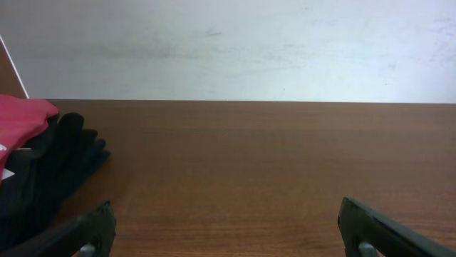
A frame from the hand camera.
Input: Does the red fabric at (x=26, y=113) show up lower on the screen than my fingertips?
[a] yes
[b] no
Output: b
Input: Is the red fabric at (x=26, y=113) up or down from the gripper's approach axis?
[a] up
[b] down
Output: b
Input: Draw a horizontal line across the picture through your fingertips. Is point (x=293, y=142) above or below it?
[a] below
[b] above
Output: b
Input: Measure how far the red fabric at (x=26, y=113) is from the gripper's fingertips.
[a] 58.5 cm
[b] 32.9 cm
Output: b
